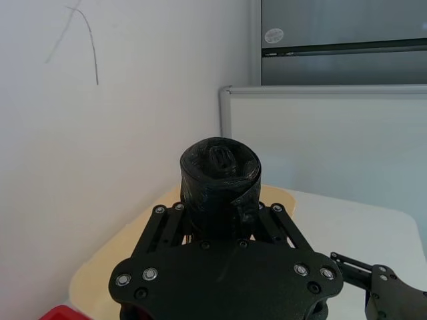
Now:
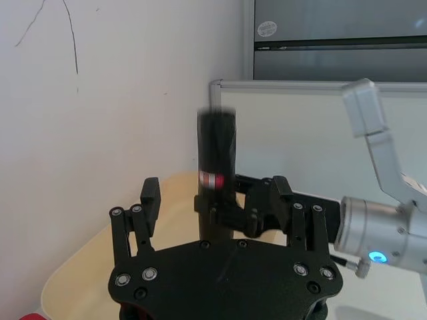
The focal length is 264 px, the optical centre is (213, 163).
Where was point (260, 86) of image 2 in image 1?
[268, 91]
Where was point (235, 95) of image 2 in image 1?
[244, 100]
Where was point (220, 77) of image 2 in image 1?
[229, 83]
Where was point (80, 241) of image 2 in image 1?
[100, 241]
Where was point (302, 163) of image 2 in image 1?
[311, 166]
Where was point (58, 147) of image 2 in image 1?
[81, 152]
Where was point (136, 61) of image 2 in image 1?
[150, 71]
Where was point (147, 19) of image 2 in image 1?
[159, 31]
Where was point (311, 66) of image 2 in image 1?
[318, 70]
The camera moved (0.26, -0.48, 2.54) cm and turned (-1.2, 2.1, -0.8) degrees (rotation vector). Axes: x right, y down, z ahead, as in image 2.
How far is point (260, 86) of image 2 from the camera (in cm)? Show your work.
In image 1: (268, 91)
Lens distortion: small
Without the rotation = (268, 91) rotated by (1.2, -2.1, 0.8) degrees = (259, 86)
Parallax in x = 259 − 260 = -1 px, too small to triangulate
Depth by eye ≈ 75.2 cm
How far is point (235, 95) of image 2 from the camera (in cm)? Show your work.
In image 1: (244, 100)
Lens distortion: small
Without the rotation = (244, 100) rotated by (1.2, -2.1, 0.8) degrees = (235, 95)
Parallax in x = 235 − 235 = 0 px, too small to triangulate
Depth by eye ≈ 79.5 cm
